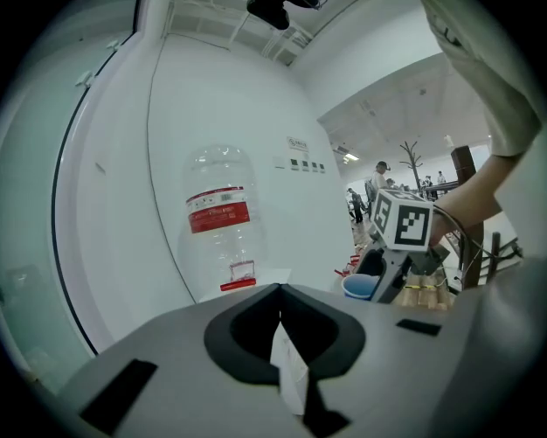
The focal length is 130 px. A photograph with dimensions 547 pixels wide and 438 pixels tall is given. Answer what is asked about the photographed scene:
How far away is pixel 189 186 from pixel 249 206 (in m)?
0.178

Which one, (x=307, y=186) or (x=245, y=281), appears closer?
(x=245, y=281)

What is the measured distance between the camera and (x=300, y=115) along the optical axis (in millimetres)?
1138

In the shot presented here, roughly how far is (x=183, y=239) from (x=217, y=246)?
30.2cm

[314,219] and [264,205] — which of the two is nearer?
[264,205]

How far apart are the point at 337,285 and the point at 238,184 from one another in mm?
1260

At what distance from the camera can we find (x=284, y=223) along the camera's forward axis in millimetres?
840

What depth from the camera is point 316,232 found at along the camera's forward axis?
1.017 meters

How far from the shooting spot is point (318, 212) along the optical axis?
1.062 m

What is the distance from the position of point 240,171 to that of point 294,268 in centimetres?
71.2

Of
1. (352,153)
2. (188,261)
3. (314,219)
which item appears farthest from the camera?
(352,153)

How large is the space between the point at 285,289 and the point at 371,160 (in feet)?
22.623

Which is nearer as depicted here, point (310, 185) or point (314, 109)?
point (310, 185)

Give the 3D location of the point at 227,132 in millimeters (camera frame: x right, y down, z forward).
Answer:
(-271, -513, 677)

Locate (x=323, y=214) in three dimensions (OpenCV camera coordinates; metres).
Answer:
(0.436, -0.039, 1.102)

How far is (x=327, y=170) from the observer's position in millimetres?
1248

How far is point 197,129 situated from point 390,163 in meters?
6.840

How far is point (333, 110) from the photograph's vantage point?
1.178 metres

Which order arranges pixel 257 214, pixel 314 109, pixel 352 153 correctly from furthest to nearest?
pixel 352 153 > pixel 314 109 > pixel 257 214

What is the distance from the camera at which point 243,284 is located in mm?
342

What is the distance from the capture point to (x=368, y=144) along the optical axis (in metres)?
4.288

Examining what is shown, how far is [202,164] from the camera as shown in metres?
0.314

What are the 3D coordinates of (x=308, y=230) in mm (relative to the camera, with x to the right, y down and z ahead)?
(265, 85, 966)
